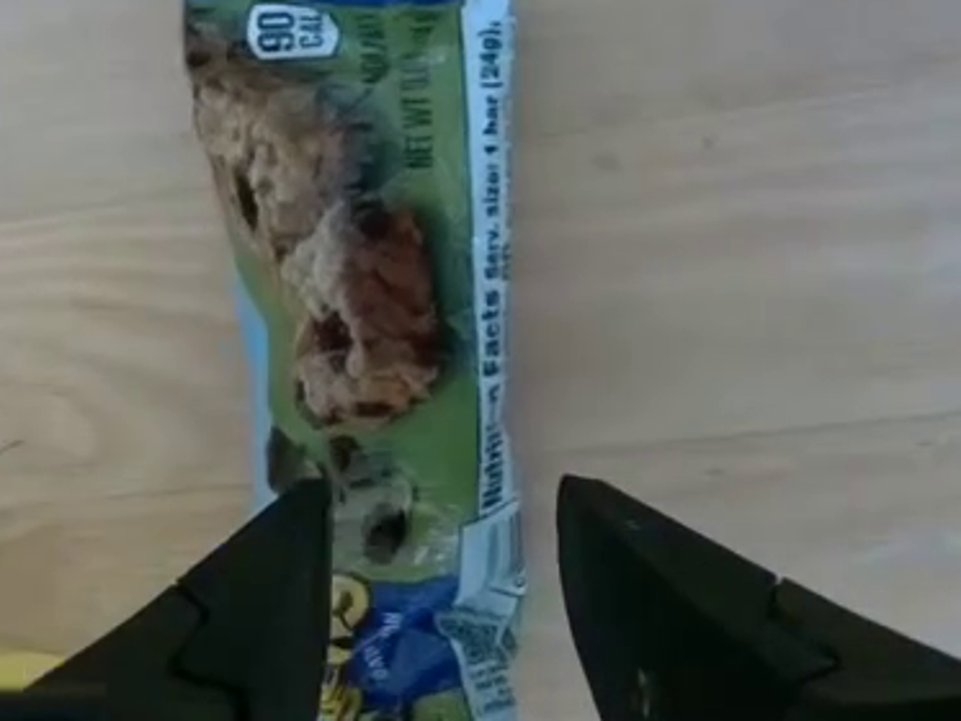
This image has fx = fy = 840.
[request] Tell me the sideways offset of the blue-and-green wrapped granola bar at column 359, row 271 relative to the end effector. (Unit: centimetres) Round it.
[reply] 1cm left, roughly.
